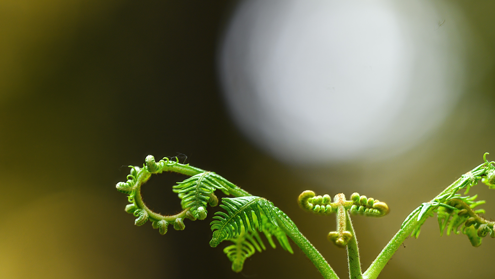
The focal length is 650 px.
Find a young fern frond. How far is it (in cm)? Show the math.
Position in the image: (196, 200)
Endpoints: (126, 177), (288, 239)
Span in the image = √((288 - 126)² + (239 - 177)²) = 173 px
Actual span ≈ 6.4 cm
Depth = focal length · actual span / span in the image = 650 · 6.4 / 173 = 24.0 cm
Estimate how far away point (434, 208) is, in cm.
25.0
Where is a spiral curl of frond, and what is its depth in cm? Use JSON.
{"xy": [466, 205], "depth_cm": 24.5}
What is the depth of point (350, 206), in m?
0.25
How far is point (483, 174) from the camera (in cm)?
24.1
